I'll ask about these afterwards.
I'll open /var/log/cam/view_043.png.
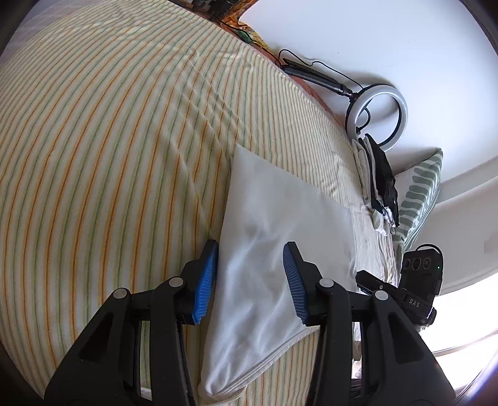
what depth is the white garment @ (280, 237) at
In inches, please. 6.1
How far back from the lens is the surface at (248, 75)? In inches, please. 9.0
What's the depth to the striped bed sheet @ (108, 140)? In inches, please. 3.8
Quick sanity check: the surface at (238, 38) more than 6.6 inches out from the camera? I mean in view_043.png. yes
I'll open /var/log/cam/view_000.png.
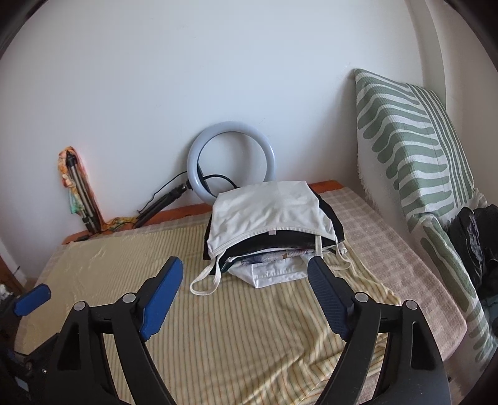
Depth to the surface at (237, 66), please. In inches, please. 16.7
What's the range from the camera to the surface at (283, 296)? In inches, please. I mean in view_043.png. 5.3
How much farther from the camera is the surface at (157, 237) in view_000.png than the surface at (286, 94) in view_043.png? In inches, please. 7.7
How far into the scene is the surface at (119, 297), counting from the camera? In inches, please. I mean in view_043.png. 2.4
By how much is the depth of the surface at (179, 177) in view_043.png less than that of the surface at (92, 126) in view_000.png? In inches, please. 11.7
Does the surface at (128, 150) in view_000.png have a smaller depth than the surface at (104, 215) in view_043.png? no
